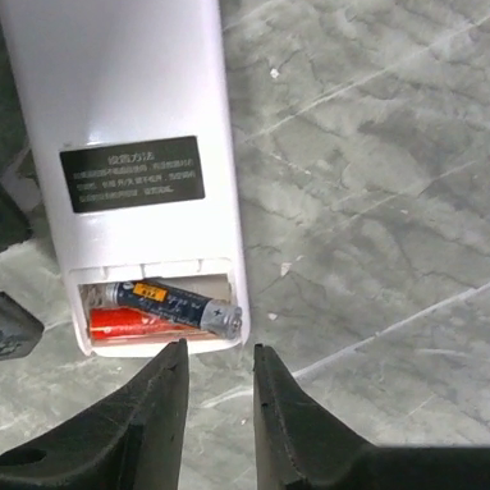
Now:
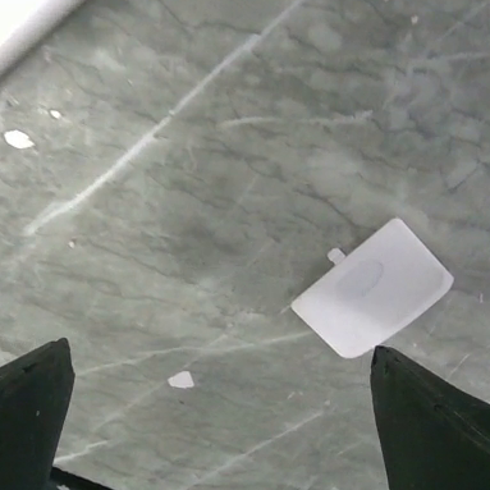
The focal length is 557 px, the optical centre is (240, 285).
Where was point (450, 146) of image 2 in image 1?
out of view
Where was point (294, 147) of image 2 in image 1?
[474, 379]
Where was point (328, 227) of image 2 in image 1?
[480, 444]
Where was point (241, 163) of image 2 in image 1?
[423, 383]
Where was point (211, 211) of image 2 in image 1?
[382, 416]
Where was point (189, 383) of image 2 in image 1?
out of view
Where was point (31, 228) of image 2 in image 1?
[210, 402]
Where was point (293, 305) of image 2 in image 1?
out of view
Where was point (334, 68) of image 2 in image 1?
out of view
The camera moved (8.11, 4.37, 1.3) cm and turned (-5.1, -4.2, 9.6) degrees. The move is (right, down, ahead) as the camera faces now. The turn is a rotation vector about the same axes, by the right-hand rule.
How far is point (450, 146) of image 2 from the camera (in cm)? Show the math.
In image 1: out of view, so can't triangulate
Depth by eye ≈ 17.4 cm
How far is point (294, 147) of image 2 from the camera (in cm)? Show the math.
In image 1: (474, 379)
Lens distortion: small
With the camera's turn undone = (474, 379) rotated by (5.1, 4.2, -9.6) degrees = (530, 287)
Parallax in x = 530 - 294 = 236 px
Pixels from centre = 530 - 240 = 290 px
Depth = (focal length * move right - pixels from centre * move ahead) / parallax = (557 * 8.11 - 290 * 1.3) / 236 = (4517.27 - 377) / 236 = 4140.27 / 236 = 17.5 cm
